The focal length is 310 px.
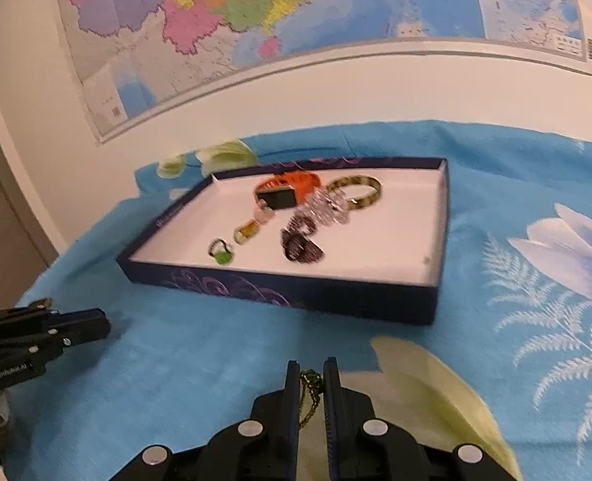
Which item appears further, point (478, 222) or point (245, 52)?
point (245, 52)

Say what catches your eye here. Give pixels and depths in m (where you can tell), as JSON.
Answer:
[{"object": "blue floral cloth", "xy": [558, 349], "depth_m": 0.116}, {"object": "map", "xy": [257, 22]}, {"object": "small dark greenish chain", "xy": [311, 391]}, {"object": "dark blue tray", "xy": [282, 293], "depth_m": 0.193}, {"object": "orange watch", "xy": [287, 187], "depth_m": 0.304}]

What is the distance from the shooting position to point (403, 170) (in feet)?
0.972

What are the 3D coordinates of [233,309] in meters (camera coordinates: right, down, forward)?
(-0.046, 0.049, 0.215)

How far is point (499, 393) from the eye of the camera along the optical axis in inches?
4.38

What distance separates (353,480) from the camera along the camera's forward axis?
0.056m

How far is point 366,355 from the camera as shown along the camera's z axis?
15.5cm

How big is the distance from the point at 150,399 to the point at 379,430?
160 mm

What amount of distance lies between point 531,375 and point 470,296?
0.066 m

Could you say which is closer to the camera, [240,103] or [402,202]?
[402,202]

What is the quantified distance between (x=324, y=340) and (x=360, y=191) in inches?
7.14

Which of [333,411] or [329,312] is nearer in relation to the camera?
[333,411]

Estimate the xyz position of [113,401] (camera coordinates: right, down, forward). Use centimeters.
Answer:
(-13.2, 10.7, 16.8)

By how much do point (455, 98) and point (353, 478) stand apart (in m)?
0.392

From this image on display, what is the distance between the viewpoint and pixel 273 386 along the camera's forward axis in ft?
0.506

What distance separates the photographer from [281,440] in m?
0.069

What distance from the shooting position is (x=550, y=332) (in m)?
0.127

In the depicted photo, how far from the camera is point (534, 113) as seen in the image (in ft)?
0.878
